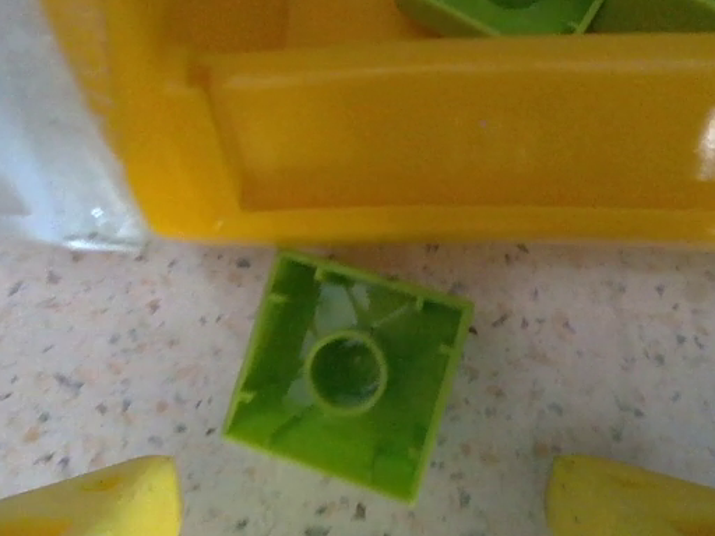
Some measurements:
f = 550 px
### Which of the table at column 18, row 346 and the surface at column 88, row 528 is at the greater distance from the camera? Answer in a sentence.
Seen from the camera, of the table at column 18, row 346 and the surface at column 88, row 528 the further one is the table at column 18, row 346.

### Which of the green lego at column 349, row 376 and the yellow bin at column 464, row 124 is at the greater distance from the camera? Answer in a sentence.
Seen from the camera, of the green lego at column 349, row 376 and the yellow bin at column 464, row 124 the further one is the green lego.

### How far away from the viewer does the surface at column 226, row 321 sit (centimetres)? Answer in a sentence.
Relative to the camera, the surface at column 226, row 321 sits at a depth of 10.9cm.

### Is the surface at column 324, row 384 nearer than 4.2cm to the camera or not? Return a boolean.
False

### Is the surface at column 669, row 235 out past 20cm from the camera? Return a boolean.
False

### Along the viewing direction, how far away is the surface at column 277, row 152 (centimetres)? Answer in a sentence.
Relative to the camera, the surface at column 277, row 152 sits at a depth of 6.8cm.

